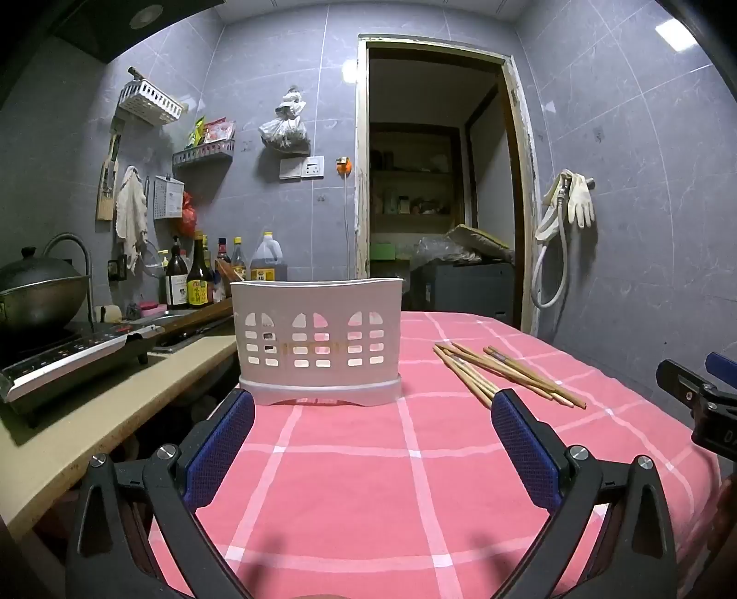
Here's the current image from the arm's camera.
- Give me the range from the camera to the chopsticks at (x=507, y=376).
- 33.4 centimetres
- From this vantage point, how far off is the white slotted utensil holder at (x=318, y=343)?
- 26.8 centimetres
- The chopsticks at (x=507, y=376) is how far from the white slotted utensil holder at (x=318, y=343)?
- 24.5 centimetres
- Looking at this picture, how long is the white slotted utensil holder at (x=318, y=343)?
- 17.4 centimetres
